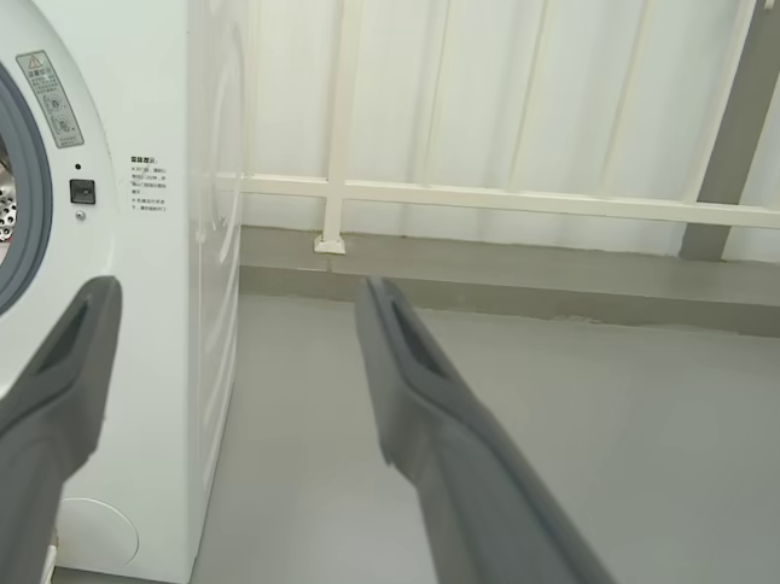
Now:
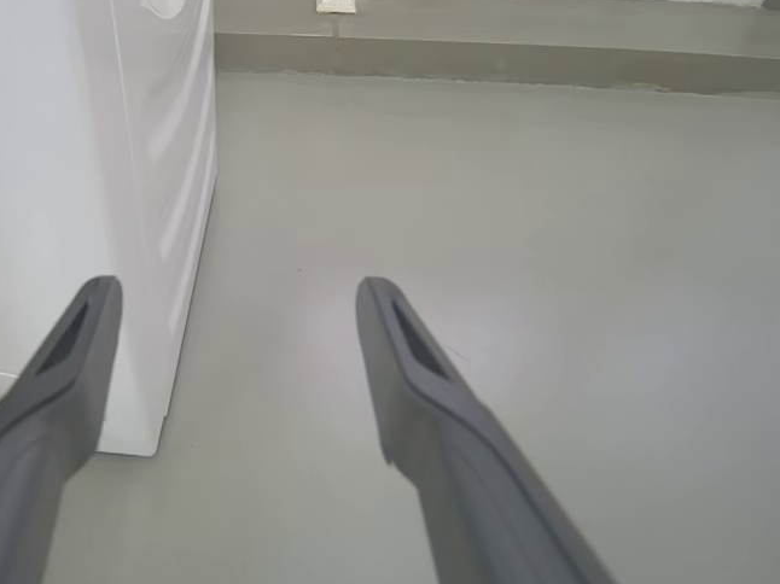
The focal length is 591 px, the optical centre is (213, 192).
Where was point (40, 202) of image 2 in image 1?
[146, 372]
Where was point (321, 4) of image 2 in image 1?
[318, 246]
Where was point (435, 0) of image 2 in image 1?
[409, 247]
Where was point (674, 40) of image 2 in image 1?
[600, 285]
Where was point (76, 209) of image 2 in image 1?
[166, 378]
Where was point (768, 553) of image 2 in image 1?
out of view
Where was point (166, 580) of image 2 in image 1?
out of view
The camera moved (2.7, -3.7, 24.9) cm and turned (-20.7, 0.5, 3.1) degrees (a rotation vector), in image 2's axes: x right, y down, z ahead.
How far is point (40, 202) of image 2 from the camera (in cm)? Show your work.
Same point in image 1: (146, 372)
Lens distortion: small
Corrected for the turn = (146, 372) rotated by (20.7, -0.5, -3.1) degrees = (147, 157)
Shift in x = 147 - 40 = 107 px
Pixels from centre = 147 - 213 = -66 px
Depth = (focal length × move right - pixels from centre × move ahead) / shift = (591 × 2.7 - (-66) × 24.9) / 107 = (1595.7 - (-1643.4)) / 107 = 3239.1 / 107 = 30.3 cm
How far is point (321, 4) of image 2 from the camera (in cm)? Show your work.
Same point in image 1: (318, 246)
Lens distortion: small
Corrected for the turn = (318, 246) rotated by (20.7, -0.5, -3.1) degrees = (313, 23)
Shift in y = 23 - 4 = 19 px
Pixels from centre = 23 - 192 = -169 px
Depth = (focal length × move down - pixels from centre × move ahead) / shift = (591 × (-3.7) - (-169) × 24.9) / 19 = (-2186.7 - (-4208.1)) / 19 = 2021.4 / 19 = 106.4 cm
